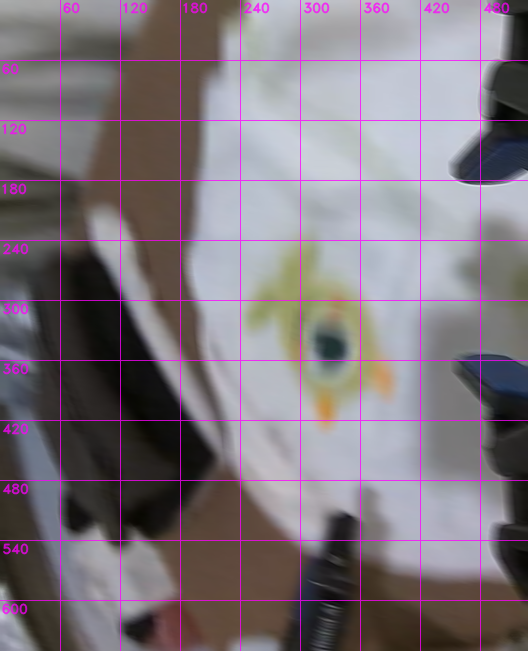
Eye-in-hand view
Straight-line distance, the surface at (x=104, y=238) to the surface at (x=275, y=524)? Approximately 42.2 centimeters.
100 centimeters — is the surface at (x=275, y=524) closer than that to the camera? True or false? True.
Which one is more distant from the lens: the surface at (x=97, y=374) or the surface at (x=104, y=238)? The surface at (x=104, y=238).
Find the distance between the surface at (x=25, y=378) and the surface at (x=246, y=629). Approximately 93.8 centimeters.
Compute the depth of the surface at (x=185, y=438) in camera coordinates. Approximately 52.6 centimeters.
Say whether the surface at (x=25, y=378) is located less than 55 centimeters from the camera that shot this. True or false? False.
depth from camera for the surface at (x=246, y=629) Approximately 63.4 centimeters.
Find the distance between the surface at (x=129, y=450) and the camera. Approximately 48.8 centimeters.
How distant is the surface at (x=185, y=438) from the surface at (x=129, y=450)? Approximately 6.6 centimeters.
